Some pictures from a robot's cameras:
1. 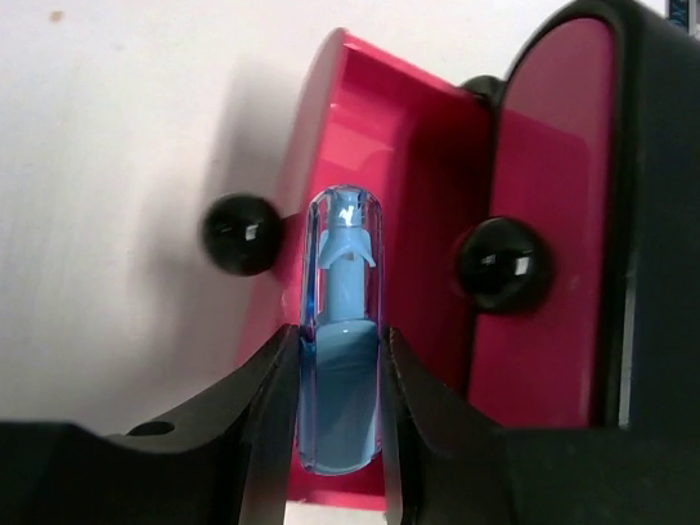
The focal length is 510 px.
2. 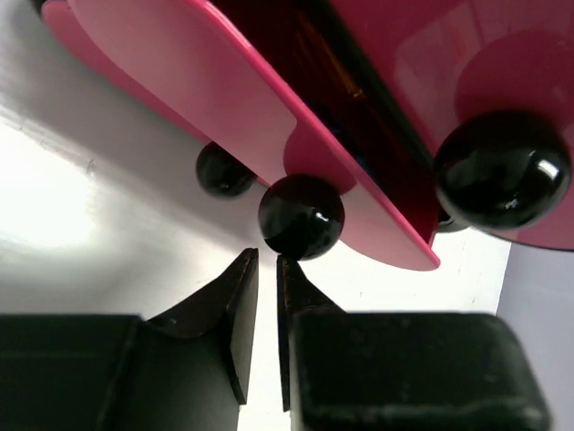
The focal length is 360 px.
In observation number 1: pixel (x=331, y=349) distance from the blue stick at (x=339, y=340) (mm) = 3
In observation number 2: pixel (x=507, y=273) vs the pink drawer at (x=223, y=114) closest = pink drawer at (x=223, y=114)
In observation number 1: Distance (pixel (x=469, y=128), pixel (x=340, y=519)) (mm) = 217
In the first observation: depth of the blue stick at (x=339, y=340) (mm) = 133
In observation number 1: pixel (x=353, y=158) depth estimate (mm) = 216
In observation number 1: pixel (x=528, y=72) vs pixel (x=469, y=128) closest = pixel (x=528, y=72)
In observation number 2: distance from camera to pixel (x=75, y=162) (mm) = 158
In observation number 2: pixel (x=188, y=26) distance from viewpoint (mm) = 78
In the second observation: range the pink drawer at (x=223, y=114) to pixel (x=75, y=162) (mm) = 90
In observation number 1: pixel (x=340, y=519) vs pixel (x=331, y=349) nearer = pixel (x=331, y=349)
